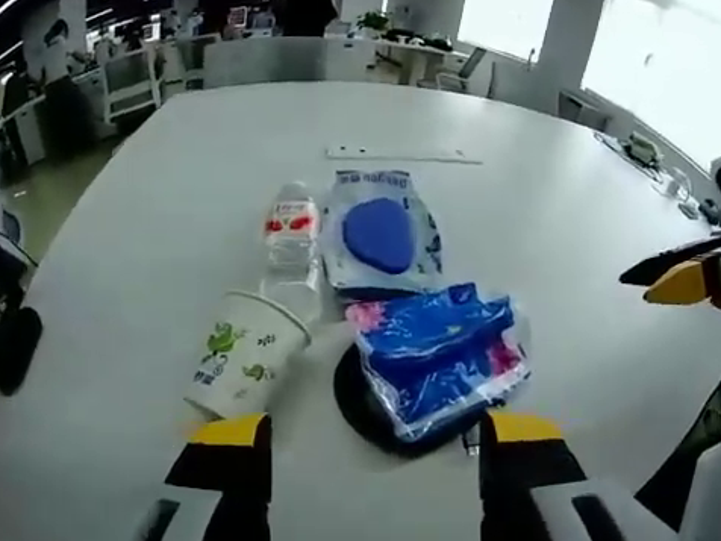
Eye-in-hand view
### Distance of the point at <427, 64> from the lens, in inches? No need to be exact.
119 inches.

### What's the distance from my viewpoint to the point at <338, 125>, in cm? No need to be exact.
61 centimetres.

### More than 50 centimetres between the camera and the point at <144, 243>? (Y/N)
N.

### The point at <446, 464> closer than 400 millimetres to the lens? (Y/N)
Y.

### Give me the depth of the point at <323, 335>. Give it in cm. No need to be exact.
27 centimetres.

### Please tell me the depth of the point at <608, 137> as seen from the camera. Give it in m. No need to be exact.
1.17 metres.

